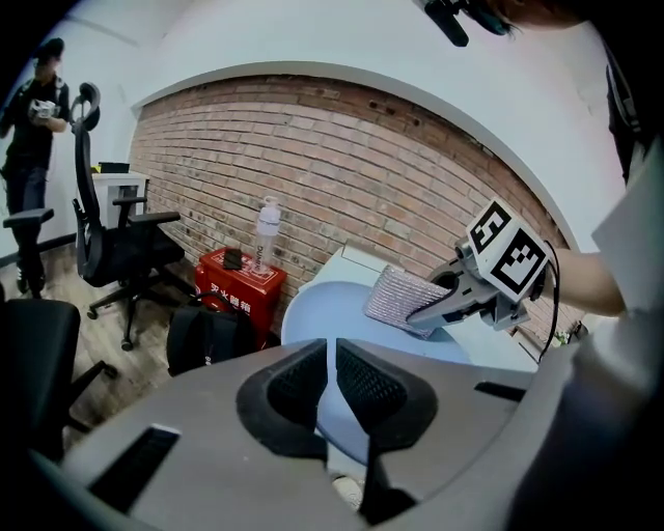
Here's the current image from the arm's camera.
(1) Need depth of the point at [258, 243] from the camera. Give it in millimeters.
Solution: 580
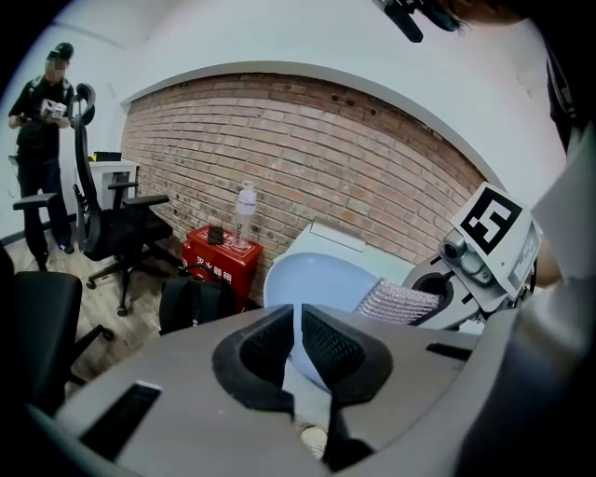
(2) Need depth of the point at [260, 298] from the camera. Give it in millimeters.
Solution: 902
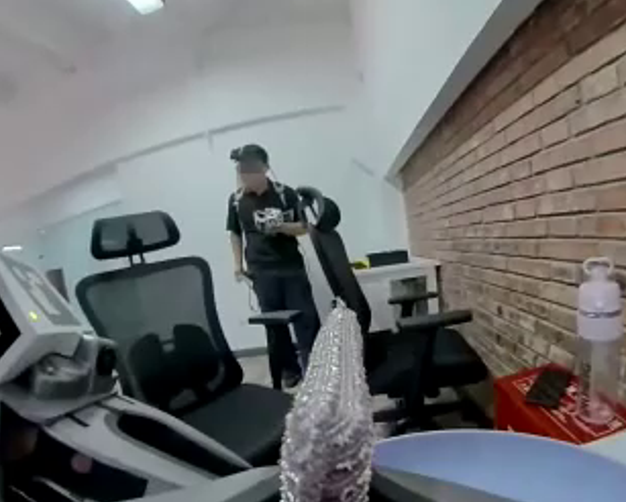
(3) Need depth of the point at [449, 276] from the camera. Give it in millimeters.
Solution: 1614
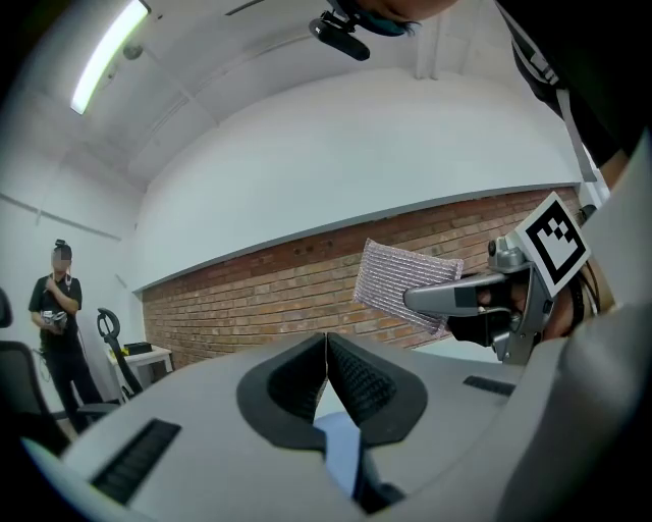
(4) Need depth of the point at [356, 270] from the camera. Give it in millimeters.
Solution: 785
